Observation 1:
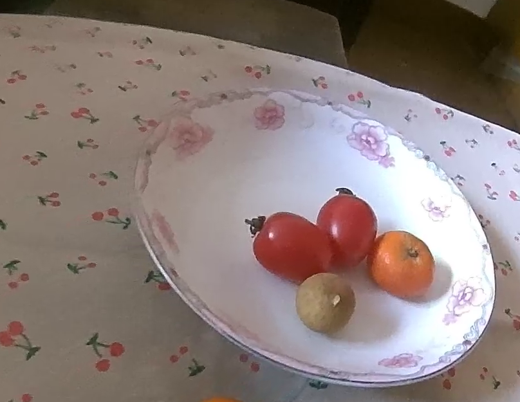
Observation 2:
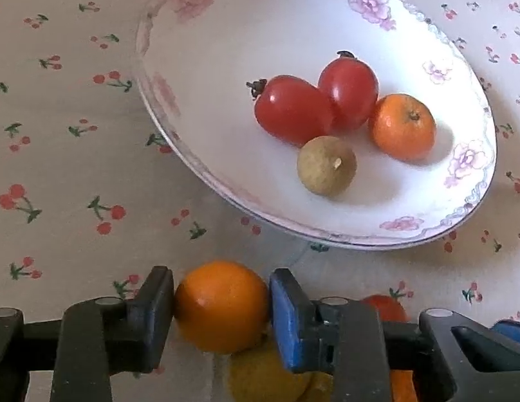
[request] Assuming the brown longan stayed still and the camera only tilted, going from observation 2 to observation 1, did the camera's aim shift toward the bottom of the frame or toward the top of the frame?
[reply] Toward the top of the frame
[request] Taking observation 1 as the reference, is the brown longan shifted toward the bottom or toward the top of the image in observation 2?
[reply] Toward the top
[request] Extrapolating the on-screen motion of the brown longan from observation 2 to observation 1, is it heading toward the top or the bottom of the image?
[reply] The bottom
